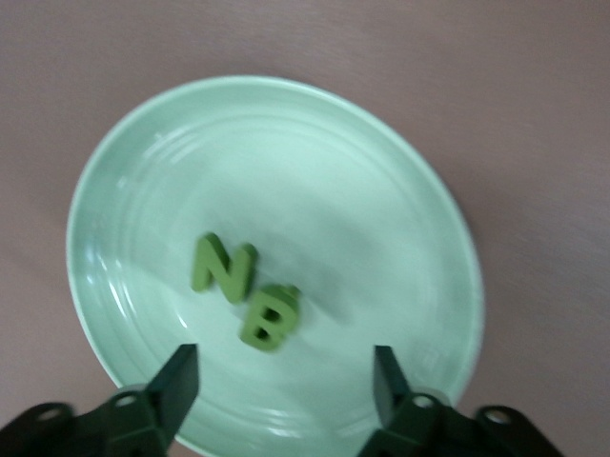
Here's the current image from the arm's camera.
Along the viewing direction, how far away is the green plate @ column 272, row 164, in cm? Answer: 17.5
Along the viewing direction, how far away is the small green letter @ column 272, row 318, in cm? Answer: 17.9
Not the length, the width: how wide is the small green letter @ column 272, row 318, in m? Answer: 0.023
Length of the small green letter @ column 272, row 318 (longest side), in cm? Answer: 3.3
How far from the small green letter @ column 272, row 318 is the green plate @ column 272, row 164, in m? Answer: 0.074
